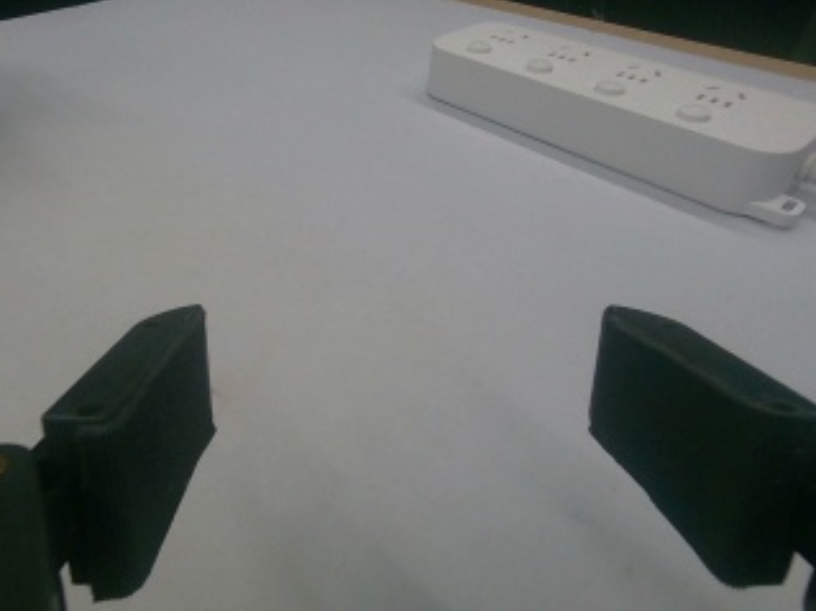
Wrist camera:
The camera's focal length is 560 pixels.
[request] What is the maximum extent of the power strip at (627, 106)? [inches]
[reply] about 7.5 inches
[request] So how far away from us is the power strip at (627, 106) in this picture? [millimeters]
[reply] about 261 millimeters
